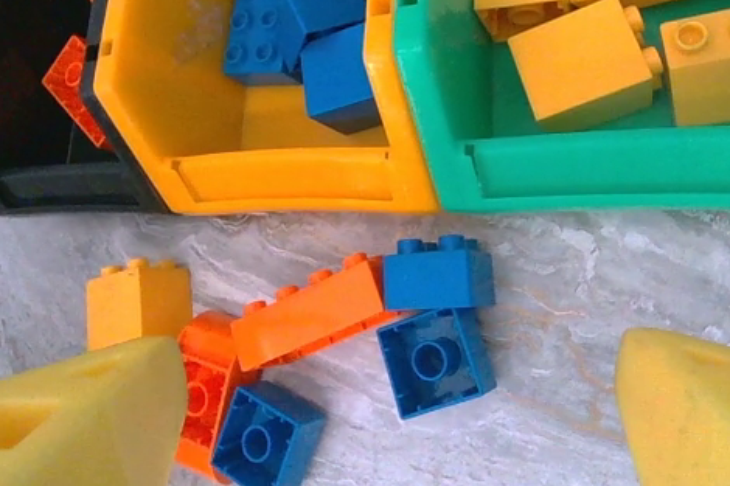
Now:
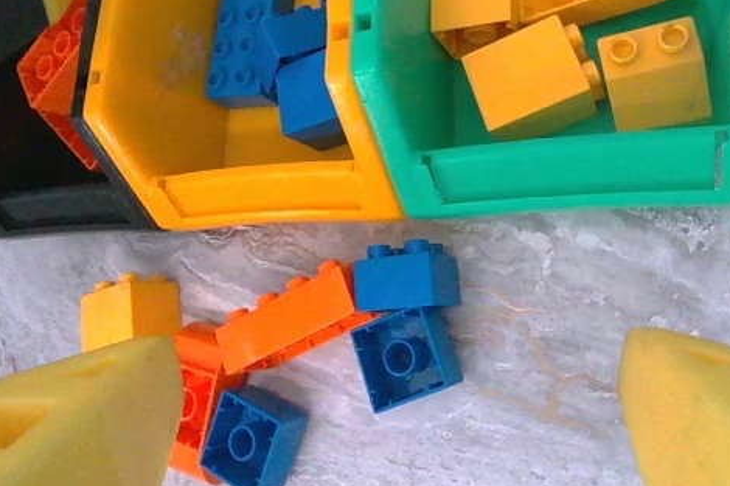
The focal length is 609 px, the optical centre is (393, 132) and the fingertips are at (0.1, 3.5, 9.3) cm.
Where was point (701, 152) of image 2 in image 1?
out of view
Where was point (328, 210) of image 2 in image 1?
[355, 199]
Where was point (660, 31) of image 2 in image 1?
out of view
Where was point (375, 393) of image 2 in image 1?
[402, 397]
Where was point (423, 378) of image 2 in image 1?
[453, 382]
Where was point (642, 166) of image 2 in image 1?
[711, 166]
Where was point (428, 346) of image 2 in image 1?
[460, 349]
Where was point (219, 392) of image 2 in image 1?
[233, 388]
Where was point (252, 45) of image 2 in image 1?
[274, 19]
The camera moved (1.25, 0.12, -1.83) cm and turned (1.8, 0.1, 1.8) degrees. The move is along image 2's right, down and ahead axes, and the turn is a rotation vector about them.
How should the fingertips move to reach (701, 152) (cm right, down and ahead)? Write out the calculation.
In image 1: out of view, so can't triangulate
Estimated depth ≈ 18.1 cm
Right of the camera = (x − centre x) × depth ÷ focal length = (701 − 393) × 18.1 ÷ 609 = 9.2 cm
Down from the camera = (y − centre y) × depth ÷ focal length = (152 − 132) × 18.1 ÷ 609 = 0.6 cm
From the fingertips = (right, down, depth) − fingertips = (9.2, 0.6, 18.1) − (0.1, 3.5, 9.3) = (9.1, -2.9, 8.8) cm
If I closed now, would that point be between the fingertips? no
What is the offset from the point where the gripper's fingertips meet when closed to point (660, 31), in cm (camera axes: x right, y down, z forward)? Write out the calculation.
In image 1: out of view, so can't triangulate
Estimated depth ≈ 19.9 cm
Right of the camera = (x − centre x) × depth ÷ focal length = (660 − 393) × 19.9 ÷ 609 = 8.7 cm
Down from the camera = (y − centre y) × depth ÷ focal length = (31 − 132) × 19.9 ÷ 609 = -3.3 cm
From the fingertips = (right, down, depth) − fingertips = (8.7, -3.3, 19.9) − (0.1, 3.5, 9.3) = (8.6, -6.8, 10.6) cm
If I closed now, would that point be between the fingertips? no
